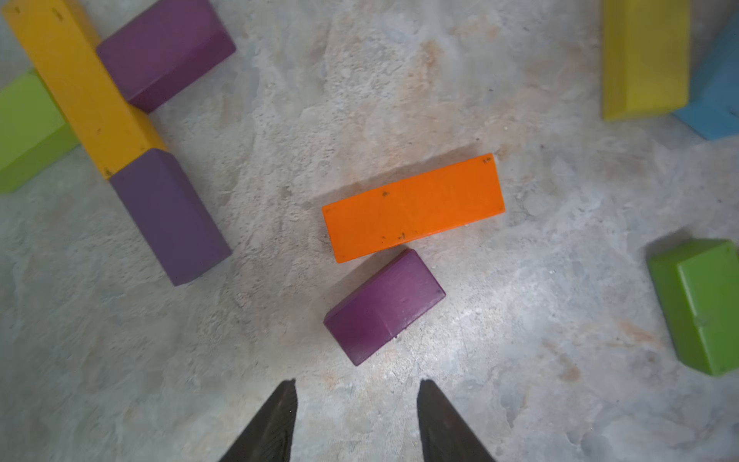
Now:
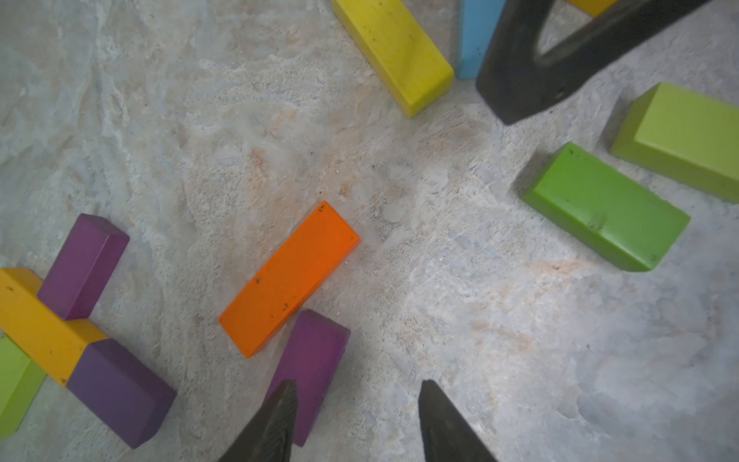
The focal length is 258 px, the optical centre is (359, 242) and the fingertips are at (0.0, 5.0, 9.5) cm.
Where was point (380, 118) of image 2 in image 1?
[576, 101]
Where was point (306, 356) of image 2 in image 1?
[399, 292]
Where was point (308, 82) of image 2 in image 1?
[528, 4]
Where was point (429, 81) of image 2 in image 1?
[659, 100]
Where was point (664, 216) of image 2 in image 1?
out of view
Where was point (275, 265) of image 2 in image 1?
[409, 189]
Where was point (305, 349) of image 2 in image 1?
[401, 285]
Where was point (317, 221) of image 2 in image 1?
[475, 171]
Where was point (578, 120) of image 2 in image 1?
[733, 223]
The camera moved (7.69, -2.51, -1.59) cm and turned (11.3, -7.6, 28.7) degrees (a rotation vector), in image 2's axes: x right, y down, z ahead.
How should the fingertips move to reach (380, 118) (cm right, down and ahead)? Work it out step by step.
Match in image 1: (576, 101)
Lens distortion: small
Without the rotation = (576, 101) rotated by (-11.3, 7.6, -28.7) degrees = (523, 60)
Parallax in x = 523 - 380 = 143 px
Pixels from centre = 523 - 359 = 164 px
Depth = (focal length × move right - pixels from centre × move ahead) / parallax = (258 × 7.69 - 164 × (-1.59)) / 143 = (1984.02 - (-260.76)) / 143 = 2244.78 / 143 = 15.7 cm
Right of the camera ≈ 1.3 cm
Down from the camera ≈ -7.1 cm
From the fingertips = (right, down, depth) - fingertips = (1.3, -7.1, 15.7) - (0.0, 5.0, 9.5) = (1.3, -12.1, 6.2) cm
Between the fingers? no
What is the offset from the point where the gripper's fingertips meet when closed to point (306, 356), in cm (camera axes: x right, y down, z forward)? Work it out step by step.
Match in image 1: (399, 292)
Lens distortion: small
Without the rotation = (399, 292) rotated by (-11.3, 7.6, -28.7) degrees = (471, 311)
Parallax in x = 471 - 306 = 165 px
Pixels from centre = 471 - 359 = 112 px
Depth = (focal length × move right - pixels from centre × move ahead) / parallax = (258 × 7.69 - 112 × (-1.59)) / 165 = (1984.02 - (-178.08)) / 165 = 2162.1 / 165 = 13.1 cm
Right of the camera ≈ -2.7 cm
Down from the camera ≈ 5.4 cm
From the fingertips = (right, down, depth) - fingertips = (-2.7, 5.4, 13.1) - (0.0, 5.0, 9.5) = (-2.7, 0.4, 3.6) cm
Between the fingers? no
